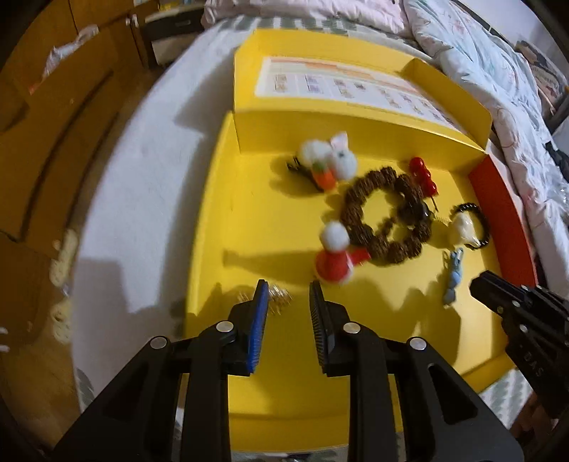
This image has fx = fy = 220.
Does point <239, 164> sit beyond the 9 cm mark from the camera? Yes.
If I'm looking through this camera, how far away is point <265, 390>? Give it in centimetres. 13 cm from the camera.
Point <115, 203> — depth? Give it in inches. Looks like 7 in.
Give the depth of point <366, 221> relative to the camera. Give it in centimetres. About 19 cm.
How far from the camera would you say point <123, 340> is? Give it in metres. Estimated at 0.14 m.
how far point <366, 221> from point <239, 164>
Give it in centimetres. 14 cm
